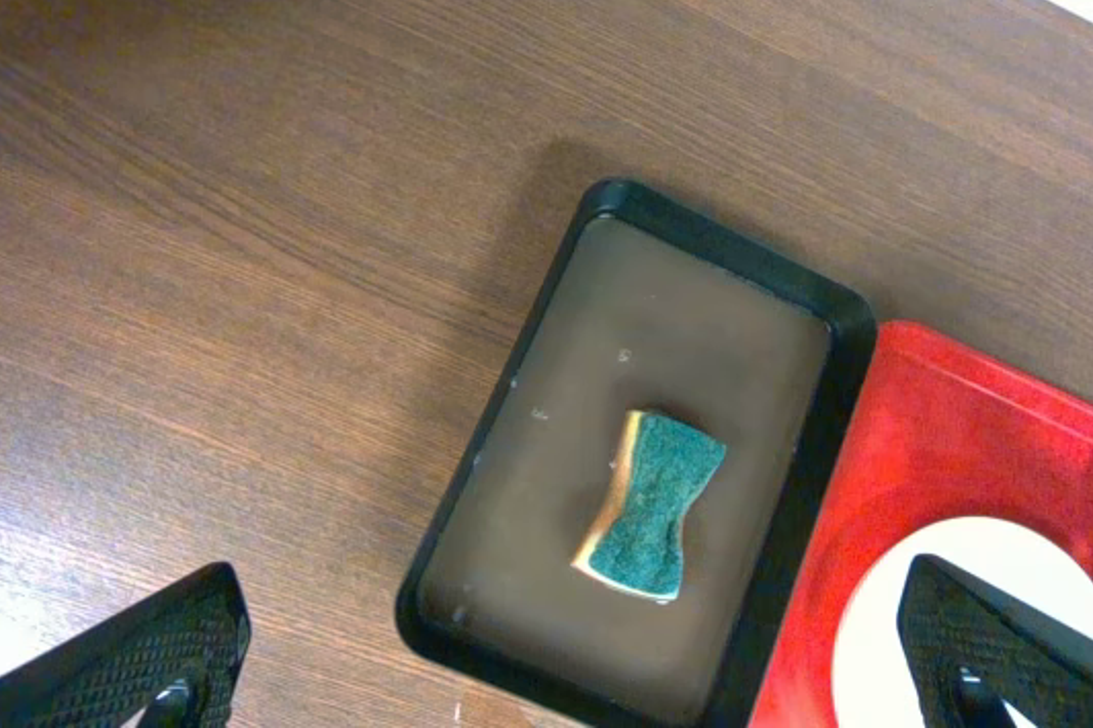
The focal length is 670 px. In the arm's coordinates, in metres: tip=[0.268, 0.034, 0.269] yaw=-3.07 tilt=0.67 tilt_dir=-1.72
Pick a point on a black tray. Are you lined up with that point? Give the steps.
Black tray: pixel (620, 197)
Spot straight below the gripper: (489, 521)
Error right in the picture ~ 0.069 m
Error up in the picture ~ 0.186 m
Picture right, in the arm's axes = (cos(yaw), sin(yaw)) = (cos(-3.07), sin(-3.07)) = (-0.997, -0.072)
Picture up, in the arm's axes = (-sin(yaw), cos(yaw)) = (0.072, -0.997)
Move = error right * picture right + error up * picture up = 0.069 * (-0.997, -0.072) + 0.186 * (0.072, -0.997) = (-0.055, -0.190) m
Goal = tip + move = (0.268, 0.034) + (-0.055, -0.190) = (0.213, -0.156) m
Distance to move = sqrt((-0.055)**2 + (-0.190)**2) = 0.198 m
Lined up (within 0.02 m)? 0.198 >= 0.02, so no
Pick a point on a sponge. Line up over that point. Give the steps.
Sponge: pixel (669, 454)
Spot straight below the gripper: (489, 521)
Error right in the picture ~ 0.096 m
Error up in the picture ~ 0.037 m
Picture right, in the arm's axes = (cos(yaw), sin(yaw)) = (cos(-3.07), sin(-3.07)) = (-0.997, -0.072)
Picture up, in the arm's axes = (-sin(yaw), cos(yaw)) = (0.072, -0.997)
Move = error right * picture right + error up * picture up = 0.096 * (-0.997, -0.072) + 0.037 * (0.072, -0.997) = (-0.093, -0.044) m
Goal = tip + move = (0.268, 0.034) + (-0.093, -0.044) = (0.175, -0.010) m
Distance to move = sqrt((-0.093)**2 + (-0.044)**2) = 0.103 m
Lined up before the move (within 0.02 m)? 0.103 >= 0.02, so no
